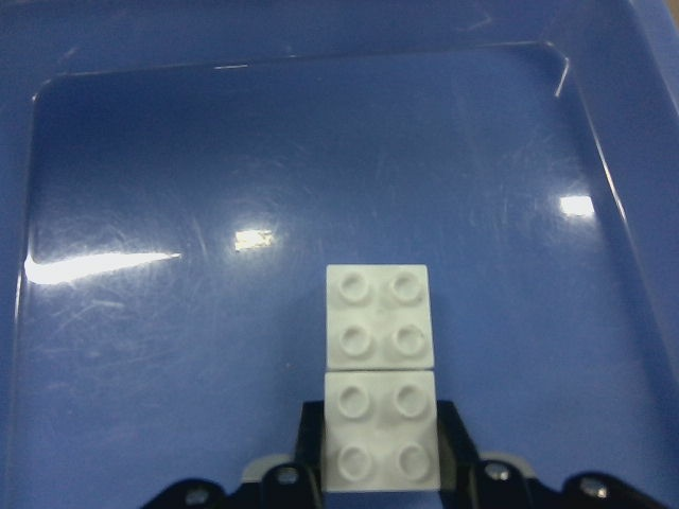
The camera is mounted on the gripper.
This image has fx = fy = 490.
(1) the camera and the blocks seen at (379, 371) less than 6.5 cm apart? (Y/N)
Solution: N
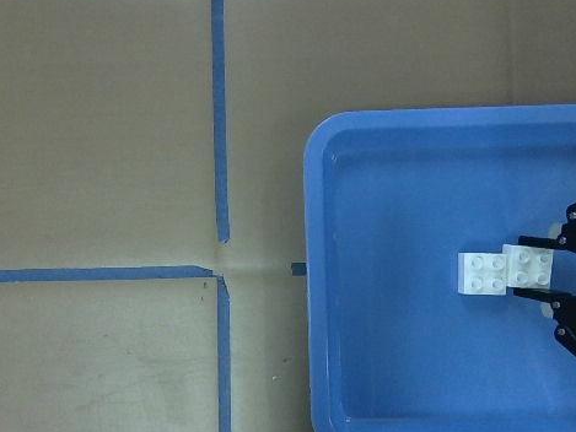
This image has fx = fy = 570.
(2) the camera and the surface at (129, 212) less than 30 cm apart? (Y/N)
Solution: N
